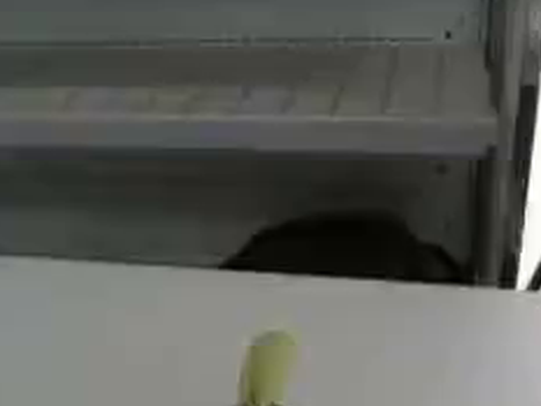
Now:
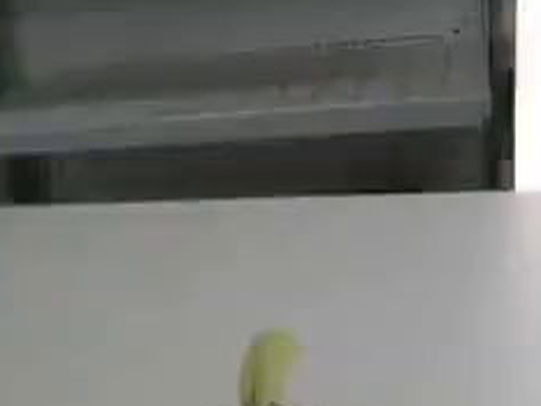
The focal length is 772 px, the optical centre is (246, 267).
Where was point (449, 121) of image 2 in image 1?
[447, 147]
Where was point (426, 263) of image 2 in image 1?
out of view
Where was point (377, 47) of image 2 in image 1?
[358, 46]
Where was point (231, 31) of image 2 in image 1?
[191, 13]
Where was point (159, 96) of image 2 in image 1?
[101, 84]
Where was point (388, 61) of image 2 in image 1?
[372, 65]
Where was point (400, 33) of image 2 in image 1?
[385, 32]
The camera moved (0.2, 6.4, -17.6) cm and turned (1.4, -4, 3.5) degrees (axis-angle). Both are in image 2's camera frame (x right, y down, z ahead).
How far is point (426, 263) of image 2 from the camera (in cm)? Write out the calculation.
Match in image 1: out of view, so can't triangulate
Depth by eye: about 45.7 cm
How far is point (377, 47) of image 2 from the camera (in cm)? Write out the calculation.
Match in image 1: (358, 46)
Lens distortion: small
Without the rotation = (358, 46) rotated by (-1.4, 4, -3.5) degrees = (399, 56)
Disparity in x = 399 - 377 = 22 px
Pixels from centre = 399 - 246 = 153 px
Depth = (focal length * move right - pixels from centre * move ahead) / disparity = (772 * 0.2 - 153 * (-17.6)) / 22 = (154.4 - (-2692.8)) / 22 = 2847.2 / 22 = 129.4 cm
